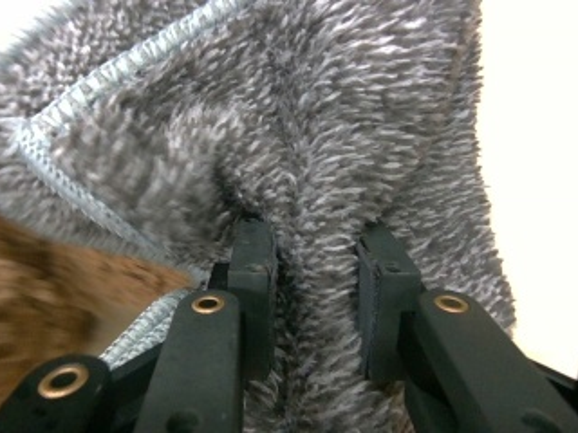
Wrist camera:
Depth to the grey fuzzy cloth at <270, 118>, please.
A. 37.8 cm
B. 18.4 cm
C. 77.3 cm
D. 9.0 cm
D
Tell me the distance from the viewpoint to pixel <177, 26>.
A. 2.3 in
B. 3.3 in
B
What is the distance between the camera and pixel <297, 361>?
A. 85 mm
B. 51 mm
A
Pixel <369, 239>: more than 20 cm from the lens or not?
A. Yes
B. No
B
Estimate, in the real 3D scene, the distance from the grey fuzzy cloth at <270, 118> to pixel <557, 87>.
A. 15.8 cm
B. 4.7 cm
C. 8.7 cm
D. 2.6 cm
A
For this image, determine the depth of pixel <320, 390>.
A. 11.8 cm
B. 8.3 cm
B
